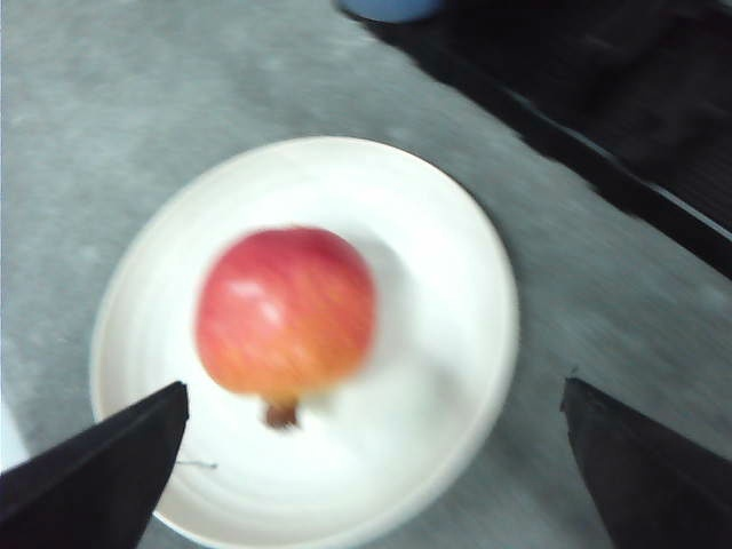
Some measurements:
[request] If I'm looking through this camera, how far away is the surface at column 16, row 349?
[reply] 29.7 centimeters
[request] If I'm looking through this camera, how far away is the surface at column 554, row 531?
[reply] 21.1 centimeters
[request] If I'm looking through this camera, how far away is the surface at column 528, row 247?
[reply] 25.8 centimeters
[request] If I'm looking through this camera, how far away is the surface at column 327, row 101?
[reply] 31.9 centimeters
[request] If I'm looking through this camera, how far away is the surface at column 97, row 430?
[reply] 8.8 centimeters
